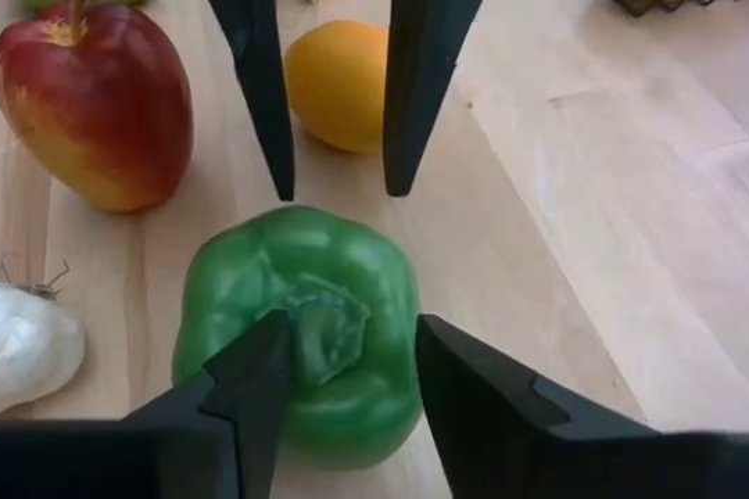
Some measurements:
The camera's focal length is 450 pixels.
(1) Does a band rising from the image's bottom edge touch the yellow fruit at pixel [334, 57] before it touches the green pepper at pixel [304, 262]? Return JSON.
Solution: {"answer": "no"}
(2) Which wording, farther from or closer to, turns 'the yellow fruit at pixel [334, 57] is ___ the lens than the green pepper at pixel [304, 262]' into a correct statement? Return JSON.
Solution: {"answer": "farther from"}
